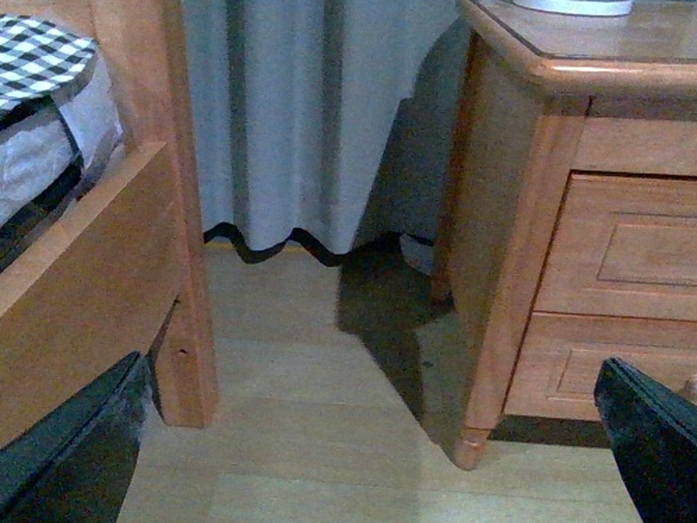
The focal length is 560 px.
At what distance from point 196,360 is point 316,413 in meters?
0.191

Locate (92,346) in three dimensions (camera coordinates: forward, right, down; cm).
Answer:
(37.2, -17.5, 5.8)

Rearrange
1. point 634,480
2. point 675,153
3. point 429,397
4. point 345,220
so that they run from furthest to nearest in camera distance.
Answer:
point 345,220 > point 429,397 > point 675,153 > point 634,480

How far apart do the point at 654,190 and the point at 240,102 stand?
2.101 feet

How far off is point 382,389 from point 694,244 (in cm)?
43.8

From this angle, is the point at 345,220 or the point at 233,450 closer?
the point at 233,450

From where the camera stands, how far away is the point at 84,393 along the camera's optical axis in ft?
0.273

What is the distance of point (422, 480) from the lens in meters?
0.666

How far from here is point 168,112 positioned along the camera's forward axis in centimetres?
48.4

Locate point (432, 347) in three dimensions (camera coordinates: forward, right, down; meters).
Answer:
(0.877, 0.130, 0.134)

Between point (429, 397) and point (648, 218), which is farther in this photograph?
point (429, 397)

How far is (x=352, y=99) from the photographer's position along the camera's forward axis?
88.5cm

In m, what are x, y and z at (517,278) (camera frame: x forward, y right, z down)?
(0.514, 0.153, 0.016)

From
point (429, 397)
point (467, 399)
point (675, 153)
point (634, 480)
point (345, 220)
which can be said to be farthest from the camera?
point (345, 220)

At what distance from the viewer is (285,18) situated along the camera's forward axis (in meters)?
0.832

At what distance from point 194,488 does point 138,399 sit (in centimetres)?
61.4

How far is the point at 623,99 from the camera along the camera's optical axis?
1.399 feet

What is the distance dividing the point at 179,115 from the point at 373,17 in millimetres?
433

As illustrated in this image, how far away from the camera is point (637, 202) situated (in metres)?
0.473

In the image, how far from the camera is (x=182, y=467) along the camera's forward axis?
2.171 ft

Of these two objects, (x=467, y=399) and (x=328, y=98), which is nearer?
(x=467, y=399)

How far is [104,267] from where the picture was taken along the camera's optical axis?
0.386 metres

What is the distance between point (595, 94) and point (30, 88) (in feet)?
1.292
